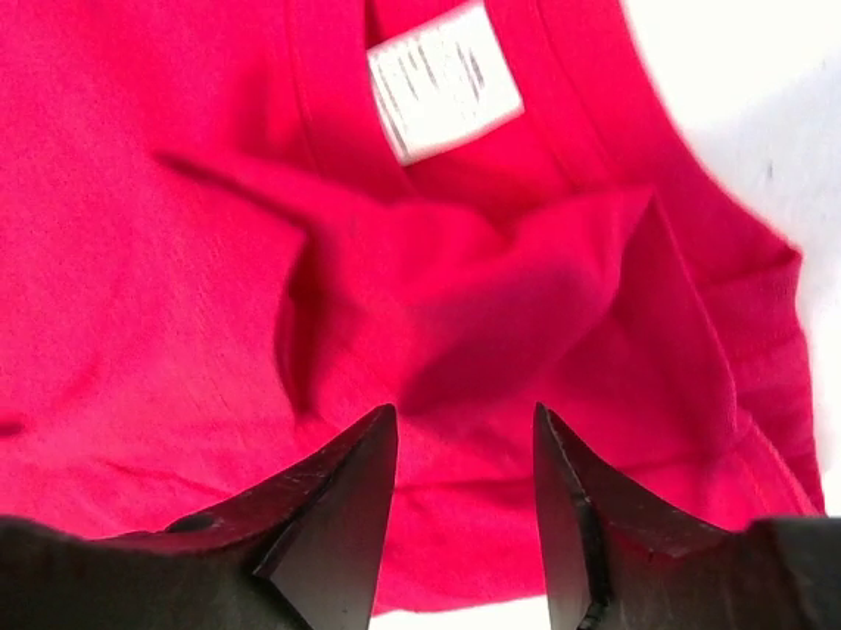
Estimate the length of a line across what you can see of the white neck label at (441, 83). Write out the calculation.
True size ≈ 3.2 cm
Edges: (377, 110), (503, 58)
Apparent size = √((503 − 377)² + (110 − 58)²) = 136 px
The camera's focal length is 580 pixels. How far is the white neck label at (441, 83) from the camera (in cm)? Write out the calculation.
Distance from the camera = focal length × true size ÷ apparent size = 580 × 3.2 ÷ 136 = 13.6 cm
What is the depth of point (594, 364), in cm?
15.2
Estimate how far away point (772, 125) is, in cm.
13.7
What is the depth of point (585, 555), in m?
0.070
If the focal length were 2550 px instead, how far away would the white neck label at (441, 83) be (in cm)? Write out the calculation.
Distance from the camera = focal length × true size ÷ apparent size = 2550 × 3.2 ÷ 136 = 60.0 cm
